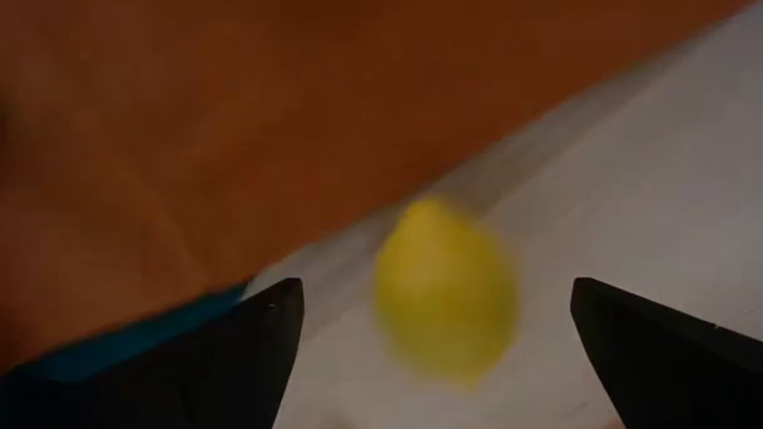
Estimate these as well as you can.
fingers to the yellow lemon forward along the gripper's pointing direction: 0.017 meters
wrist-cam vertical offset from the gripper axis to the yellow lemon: 0.004 meters up
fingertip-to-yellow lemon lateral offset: 0.004 meters to the right
